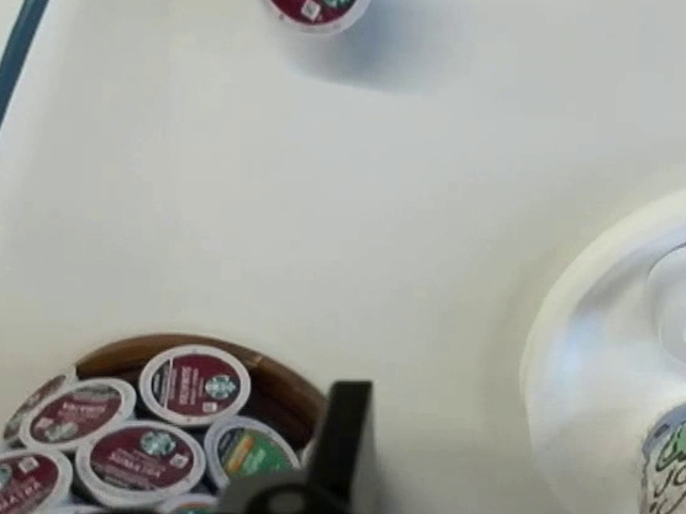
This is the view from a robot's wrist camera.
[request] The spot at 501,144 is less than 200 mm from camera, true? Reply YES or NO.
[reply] NO.
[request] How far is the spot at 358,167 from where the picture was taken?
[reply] Depth: 436 mm.
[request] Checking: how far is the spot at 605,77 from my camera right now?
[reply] I'd say 401 mm.
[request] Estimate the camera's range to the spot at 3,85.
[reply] Close to 457 mm.
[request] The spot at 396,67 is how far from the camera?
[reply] About 419 mm.
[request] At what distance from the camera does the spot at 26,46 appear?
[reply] Roughly 448 mm from the viewpoint.
